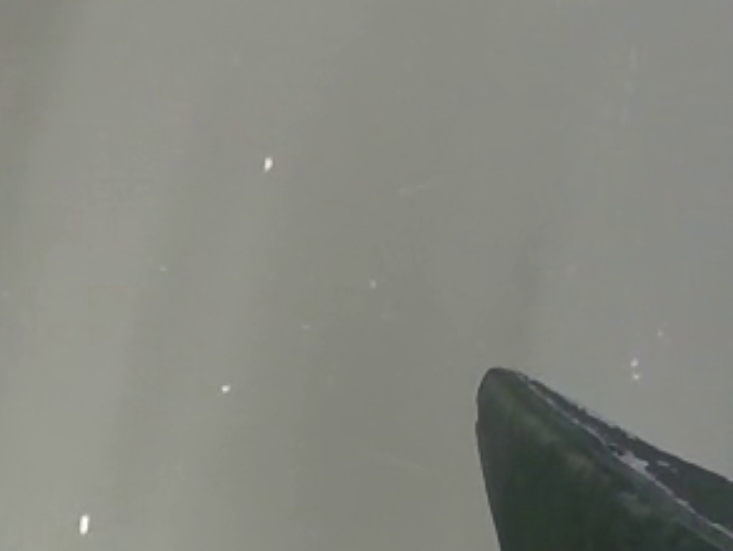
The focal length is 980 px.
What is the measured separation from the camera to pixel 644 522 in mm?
102

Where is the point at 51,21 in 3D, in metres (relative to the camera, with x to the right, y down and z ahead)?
(-0.171, -0.138, 0.510)

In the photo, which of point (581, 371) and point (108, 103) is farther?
point (108, 103)

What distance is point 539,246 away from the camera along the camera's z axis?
42.4cm

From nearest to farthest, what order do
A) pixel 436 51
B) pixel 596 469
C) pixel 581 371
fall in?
pixel 596 469, pixel 581 371, pixel 436 51

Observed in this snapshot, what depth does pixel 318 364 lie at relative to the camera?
431 millimetres

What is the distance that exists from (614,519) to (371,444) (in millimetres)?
313

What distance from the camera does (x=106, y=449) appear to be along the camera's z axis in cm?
44.2

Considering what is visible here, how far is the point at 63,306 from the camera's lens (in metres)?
0.465

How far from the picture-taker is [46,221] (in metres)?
0.479

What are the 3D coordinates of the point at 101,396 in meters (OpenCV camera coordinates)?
(-0.124, 0.057, 0.449)

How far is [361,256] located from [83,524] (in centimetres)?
17.5

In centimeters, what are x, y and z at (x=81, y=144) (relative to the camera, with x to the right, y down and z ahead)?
(-14.6, -6.7, 48.6)

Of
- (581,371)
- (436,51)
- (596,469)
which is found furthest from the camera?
(436,51)

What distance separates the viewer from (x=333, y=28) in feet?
1.545

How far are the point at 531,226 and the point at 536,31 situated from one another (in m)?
0.090

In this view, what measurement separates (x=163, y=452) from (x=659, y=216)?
23.2 centimetres

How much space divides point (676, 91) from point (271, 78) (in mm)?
179

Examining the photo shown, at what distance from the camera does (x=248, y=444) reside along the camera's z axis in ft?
1.406

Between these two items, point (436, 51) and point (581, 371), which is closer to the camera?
point (581, 371)

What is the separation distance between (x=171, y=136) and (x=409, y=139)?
0.118 metres

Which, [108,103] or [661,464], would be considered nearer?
[661,464]

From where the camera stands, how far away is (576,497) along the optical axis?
0.118 meters
